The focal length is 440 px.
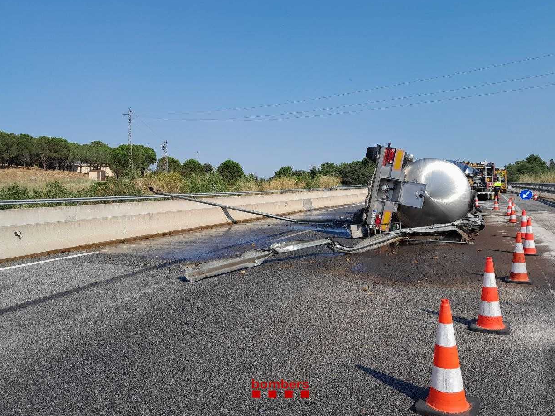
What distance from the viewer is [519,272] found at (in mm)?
7321

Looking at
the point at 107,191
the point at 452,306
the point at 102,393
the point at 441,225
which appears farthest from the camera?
the point at 107,191

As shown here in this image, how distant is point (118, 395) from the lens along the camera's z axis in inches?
139

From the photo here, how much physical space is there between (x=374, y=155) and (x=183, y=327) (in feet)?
23.7

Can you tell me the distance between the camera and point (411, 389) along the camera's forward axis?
11.7 feet

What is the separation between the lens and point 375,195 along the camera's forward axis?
1101 centimetres

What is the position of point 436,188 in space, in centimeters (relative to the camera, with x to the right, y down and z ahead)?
(418, -52, 1159)

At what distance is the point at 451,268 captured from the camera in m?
8.43

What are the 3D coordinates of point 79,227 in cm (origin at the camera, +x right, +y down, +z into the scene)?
(-510, 49, 1140)

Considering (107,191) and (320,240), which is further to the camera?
(107,191)

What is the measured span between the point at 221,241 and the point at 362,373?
9167 millimetres

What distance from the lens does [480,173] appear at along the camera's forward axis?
31.4 meters

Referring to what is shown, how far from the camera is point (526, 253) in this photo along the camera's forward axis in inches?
387

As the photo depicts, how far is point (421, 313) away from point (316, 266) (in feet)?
11.1

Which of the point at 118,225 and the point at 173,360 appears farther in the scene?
the point at 118,225

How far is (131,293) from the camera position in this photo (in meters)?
6.64

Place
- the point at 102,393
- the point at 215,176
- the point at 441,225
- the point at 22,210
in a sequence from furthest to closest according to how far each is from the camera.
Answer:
the point at 215,176 > the point at 22,210 > the point at 441,225 > the point at 102,393

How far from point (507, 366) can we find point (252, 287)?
3891 millimetres

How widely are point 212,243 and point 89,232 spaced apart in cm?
325

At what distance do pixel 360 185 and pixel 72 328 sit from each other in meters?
49.4

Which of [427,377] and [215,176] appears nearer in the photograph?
[427,377]

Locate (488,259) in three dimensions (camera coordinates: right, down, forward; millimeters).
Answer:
(2434, 597, 5084)

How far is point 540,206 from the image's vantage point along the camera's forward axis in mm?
26785
